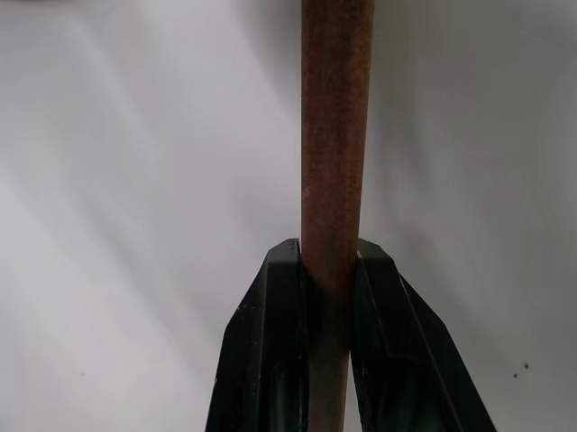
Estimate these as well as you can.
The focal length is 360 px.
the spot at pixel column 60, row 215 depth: 14.2 cm
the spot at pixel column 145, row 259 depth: 14.0 cm
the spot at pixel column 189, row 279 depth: 13.8 cm
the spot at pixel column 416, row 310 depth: 6.7 cm
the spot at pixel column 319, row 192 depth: 7.3 cm
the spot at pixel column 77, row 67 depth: 12.3 cm
